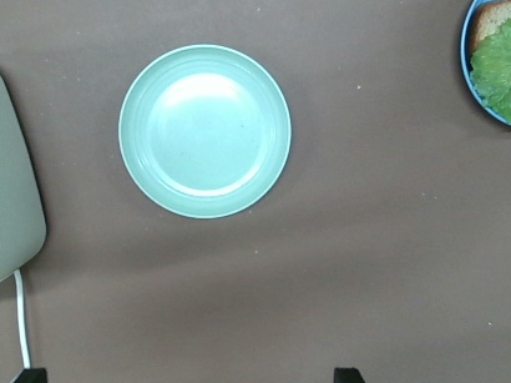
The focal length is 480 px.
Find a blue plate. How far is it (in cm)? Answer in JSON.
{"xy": [203, 115], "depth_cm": 56.9}
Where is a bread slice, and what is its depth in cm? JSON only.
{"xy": [491, 14], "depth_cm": 53.7}
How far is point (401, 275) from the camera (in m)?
0.610
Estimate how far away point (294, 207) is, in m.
0.595
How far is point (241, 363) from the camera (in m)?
0.628
